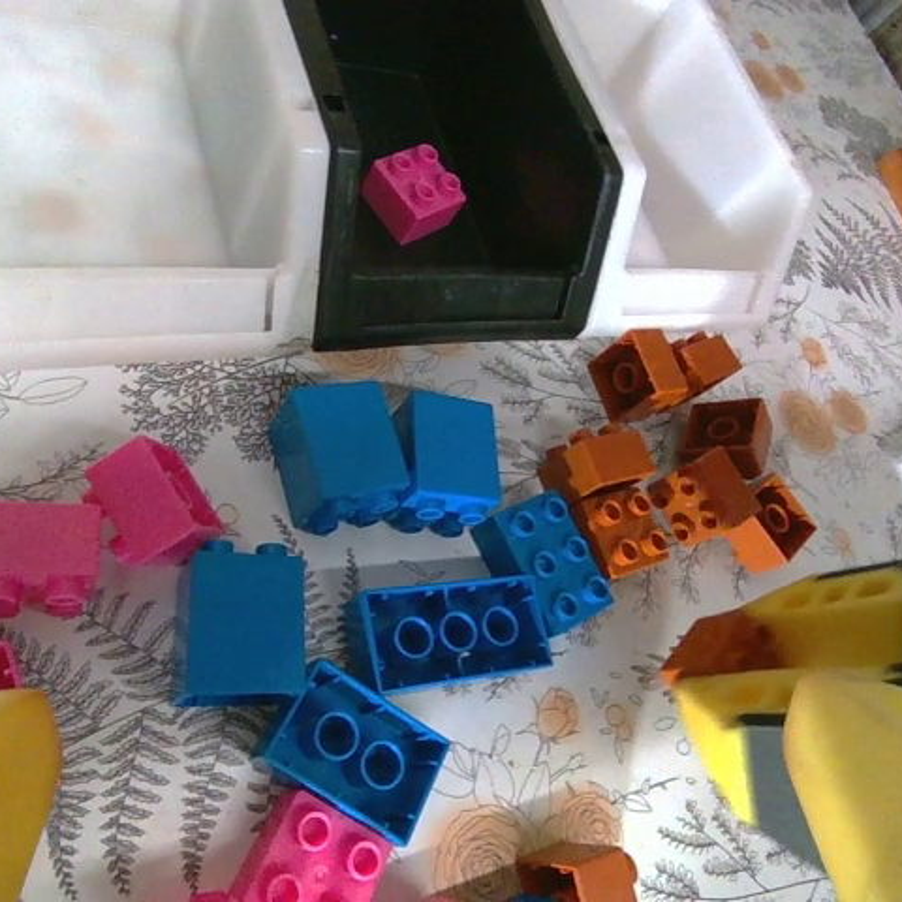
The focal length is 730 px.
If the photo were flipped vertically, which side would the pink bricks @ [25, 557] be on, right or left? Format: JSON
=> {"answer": "left"}
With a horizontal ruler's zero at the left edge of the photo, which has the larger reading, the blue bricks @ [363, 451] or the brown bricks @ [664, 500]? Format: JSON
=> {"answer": "the brown bricks"}
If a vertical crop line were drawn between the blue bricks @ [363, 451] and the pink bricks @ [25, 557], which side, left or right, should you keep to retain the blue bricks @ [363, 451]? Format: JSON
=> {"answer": "right"}
